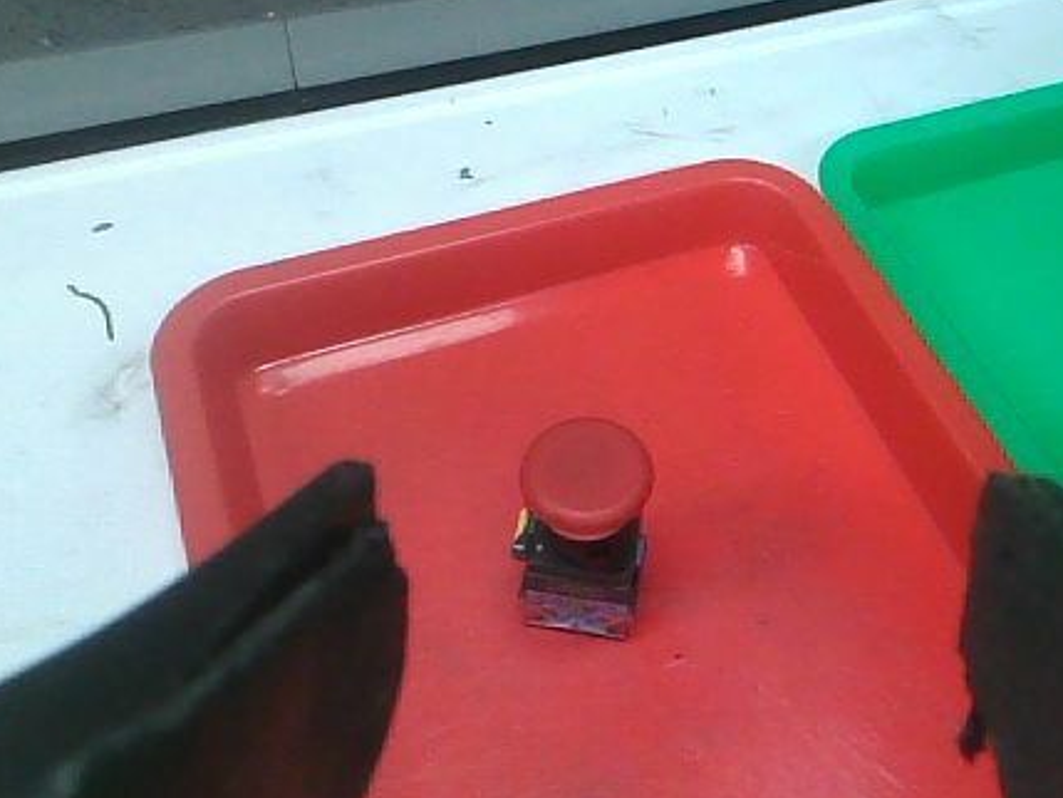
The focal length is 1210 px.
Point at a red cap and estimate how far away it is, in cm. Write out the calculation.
Pixel: (586, 467)
Opposite edges: (543, 519), (630, 432)
Apparent span = sqrt((630 - 543)^2 + (519 - 432)^2) = 123 px
Physical span: about 3.6 cm
Depth = focal length * physical span / apparent span = 1210 * 3.6 / 123 = 35.4 cm
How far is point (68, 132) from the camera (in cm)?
52.9
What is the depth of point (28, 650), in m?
0.378
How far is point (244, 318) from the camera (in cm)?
44.4
